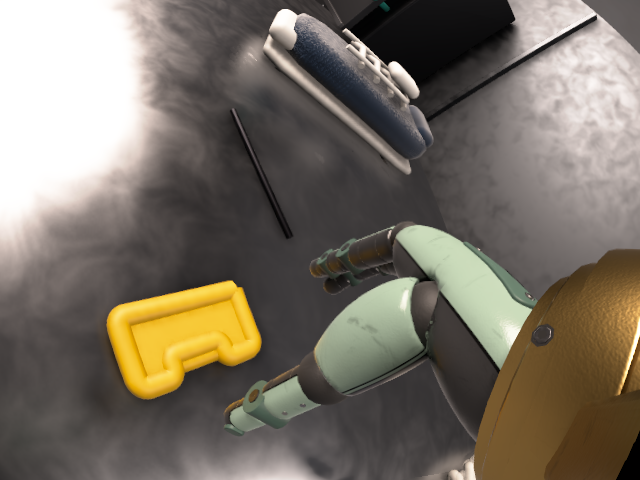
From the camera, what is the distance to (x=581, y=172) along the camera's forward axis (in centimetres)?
71.8

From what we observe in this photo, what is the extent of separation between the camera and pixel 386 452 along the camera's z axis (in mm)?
272

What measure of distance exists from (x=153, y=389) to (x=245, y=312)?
0.288 feet

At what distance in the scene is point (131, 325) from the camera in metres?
0.156

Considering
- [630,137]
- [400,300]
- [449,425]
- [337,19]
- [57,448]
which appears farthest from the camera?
[337,19]

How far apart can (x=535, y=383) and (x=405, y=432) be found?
1.138 feet

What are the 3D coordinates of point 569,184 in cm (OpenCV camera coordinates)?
(78.4, -17.4, 74.7)

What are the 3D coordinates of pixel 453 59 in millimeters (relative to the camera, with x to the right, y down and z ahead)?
(560, -758, 1070)

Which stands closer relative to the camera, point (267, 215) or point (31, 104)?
point (31, 104)

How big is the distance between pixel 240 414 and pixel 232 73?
39.0cm

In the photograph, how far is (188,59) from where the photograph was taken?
1.003 ft

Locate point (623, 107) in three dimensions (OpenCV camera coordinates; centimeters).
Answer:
(99.0, -43.2, 59.9)

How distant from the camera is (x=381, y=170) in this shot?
558 mm

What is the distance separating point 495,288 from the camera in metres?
0.063

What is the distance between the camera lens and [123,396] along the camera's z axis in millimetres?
144

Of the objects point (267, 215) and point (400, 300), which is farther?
point (267, 215)

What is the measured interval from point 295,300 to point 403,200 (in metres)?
0.369

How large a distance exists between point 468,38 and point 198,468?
4.679ft

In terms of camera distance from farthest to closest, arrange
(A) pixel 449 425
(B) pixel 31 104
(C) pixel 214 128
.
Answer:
(A) pixel 449 425 → (C) pixel 214 128 → (B) pixel 31 104

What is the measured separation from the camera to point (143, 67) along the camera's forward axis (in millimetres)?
252

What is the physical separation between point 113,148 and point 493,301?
262 millimetres

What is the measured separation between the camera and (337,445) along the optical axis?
0.777 ft
